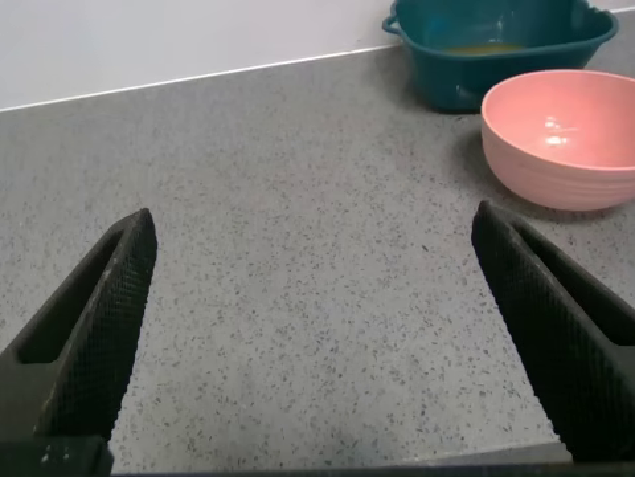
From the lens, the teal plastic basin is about 57 centimetres away.
